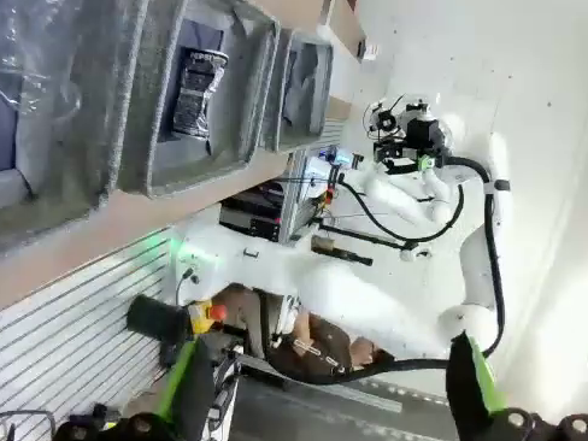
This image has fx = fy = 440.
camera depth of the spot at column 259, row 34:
59cm.
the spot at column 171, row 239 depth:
91cm.
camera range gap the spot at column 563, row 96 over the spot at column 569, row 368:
88cm.
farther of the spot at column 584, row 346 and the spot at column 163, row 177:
The spot at column 584, row 346.
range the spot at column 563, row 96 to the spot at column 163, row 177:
384cm.
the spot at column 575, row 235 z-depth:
297cm.
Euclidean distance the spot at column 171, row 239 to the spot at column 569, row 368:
266cm.
